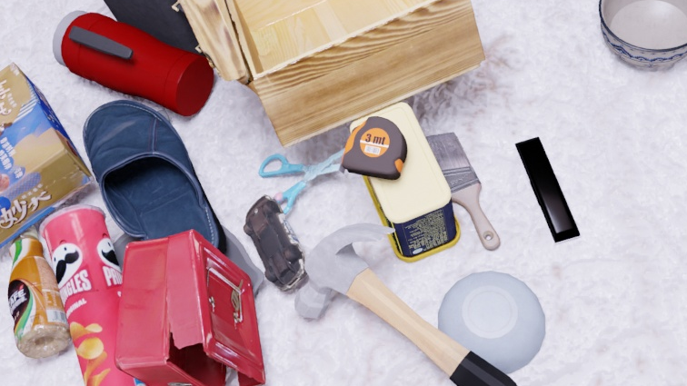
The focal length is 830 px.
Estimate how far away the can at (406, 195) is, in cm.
86.9
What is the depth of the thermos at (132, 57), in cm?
102.7
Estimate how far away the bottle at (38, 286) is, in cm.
94.3
